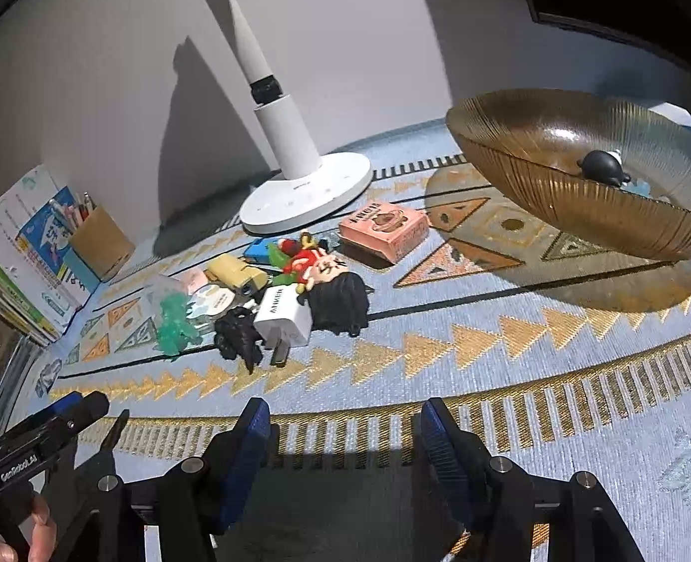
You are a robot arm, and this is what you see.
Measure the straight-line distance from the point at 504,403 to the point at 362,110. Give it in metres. 0.376 metres
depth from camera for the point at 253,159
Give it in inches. 16.3 inches
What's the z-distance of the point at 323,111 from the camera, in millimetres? 364 millimetres
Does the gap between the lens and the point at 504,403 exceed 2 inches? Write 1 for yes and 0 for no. 1
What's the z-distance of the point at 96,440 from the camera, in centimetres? 17.5 centimetres
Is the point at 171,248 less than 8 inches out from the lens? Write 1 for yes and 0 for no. 0
